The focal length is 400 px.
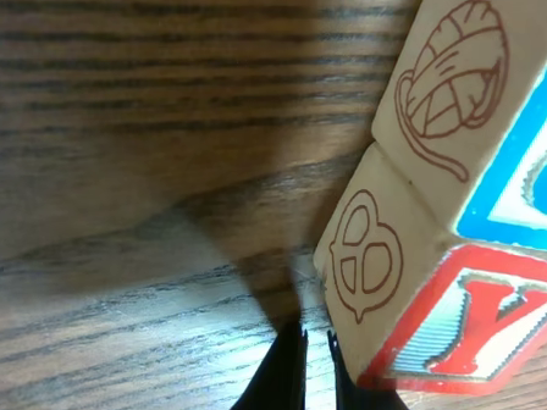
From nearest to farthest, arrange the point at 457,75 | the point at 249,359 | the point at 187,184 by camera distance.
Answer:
the point at 457,75 → the point at 187,184 → the point at 249,359

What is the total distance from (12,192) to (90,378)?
0.051 metres

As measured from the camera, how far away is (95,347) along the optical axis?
9.2 cm

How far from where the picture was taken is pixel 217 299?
8.8 cm

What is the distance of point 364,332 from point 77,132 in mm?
54

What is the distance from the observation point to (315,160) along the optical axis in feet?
0.234

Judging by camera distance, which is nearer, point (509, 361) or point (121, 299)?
point (509, 361)

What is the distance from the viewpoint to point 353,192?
7.1 cm

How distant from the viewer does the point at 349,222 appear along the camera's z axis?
0.069m

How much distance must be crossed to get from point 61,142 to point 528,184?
0.066 meters

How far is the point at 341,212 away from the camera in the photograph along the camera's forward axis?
0.074 meters

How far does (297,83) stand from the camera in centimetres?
6.3

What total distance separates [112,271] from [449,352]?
63 millimetres

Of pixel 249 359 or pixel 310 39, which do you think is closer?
pixel 310 39

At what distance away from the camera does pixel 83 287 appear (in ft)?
0.268

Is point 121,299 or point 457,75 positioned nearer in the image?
point 457,75

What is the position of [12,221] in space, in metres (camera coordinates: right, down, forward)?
(-0.044, 0.003, 0.072)

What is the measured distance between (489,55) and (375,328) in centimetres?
3.9

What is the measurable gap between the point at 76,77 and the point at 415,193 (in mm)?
51

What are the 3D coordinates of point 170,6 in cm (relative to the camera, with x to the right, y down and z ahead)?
(-1.4, -2.7, 5.6)

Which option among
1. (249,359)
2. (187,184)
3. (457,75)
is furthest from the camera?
(249,359)

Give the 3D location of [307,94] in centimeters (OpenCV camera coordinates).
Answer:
(0.6, -1.8, 6.4)

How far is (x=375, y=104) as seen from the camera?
0.066 m
